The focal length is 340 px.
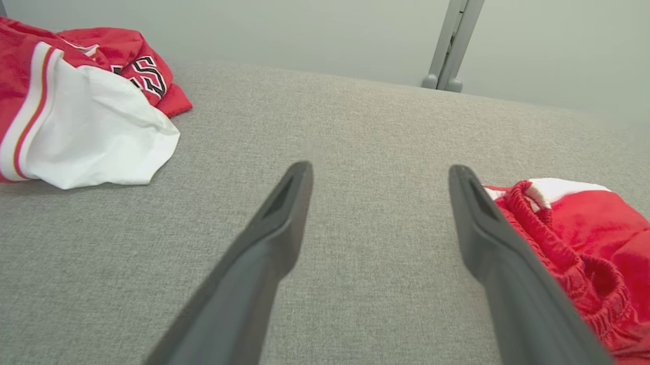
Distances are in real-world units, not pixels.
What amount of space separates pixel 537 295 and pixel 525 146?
1.238 ft

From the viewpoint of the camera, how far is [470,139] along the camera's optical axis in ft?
1.23

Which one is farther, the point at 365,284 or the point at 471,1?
the point at 471,1

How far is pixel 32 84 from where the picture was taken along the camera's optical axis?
0.872 ft

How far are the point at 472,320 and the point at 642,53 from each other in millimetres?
991

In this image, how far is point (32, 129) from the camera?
0.861 feet

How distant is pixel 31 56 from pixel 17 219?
0.383 ft

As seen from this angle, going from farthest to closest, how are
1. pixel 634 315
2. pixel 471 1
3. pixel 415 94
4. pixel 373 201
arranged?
pixel 471 1
pixel 415 94
pixel 373 201
pixel 634 315

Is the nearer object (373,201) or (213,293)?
(213,293)

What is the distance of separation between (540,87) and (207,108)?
2.836ft

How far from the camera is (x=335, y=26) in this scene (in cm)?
76.8

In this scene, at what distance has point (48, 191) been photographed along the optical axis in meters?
0.27

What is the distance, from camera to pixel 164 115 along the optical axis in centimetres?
33.3

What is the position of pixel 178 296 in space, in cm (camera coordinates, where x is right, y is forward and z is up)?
(-8.9, 22.6, -7.0)

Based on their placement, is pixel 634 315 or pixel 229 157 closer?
pixel 634 315

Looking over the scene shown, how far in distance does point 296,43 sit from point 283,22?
53 mm

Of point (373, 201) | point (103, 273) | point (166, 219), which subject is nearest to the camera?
point (103, 273)

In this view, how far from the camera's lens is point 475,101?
1.557 feet

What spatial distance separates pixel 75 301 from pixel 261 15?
27.54 inches

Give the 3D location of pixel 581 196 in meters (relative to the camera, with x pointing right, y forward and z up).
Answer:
(0.217, 0.263, -0.013)

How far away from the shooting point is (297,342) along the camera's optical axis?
21.3 cm

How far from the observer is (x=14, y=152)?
252 millimetres

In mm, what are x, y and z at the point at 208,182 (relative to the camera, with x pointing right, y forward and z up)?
(-94, 291, 1)
